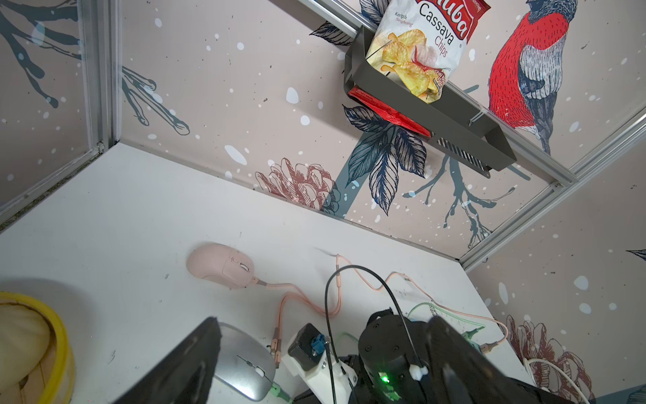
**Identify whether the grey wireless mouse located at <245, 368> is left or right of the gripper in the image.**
left

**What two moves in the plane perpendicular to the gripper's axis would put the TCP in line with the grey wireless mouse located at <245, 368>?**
10.8 cm left, 26.0 cm down

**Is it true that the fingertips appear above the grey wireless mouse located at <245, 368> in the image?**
yes

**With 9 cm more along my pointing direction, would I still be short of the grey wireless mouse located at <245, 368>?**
yes

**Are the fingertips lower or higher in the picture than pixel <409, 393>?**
higher

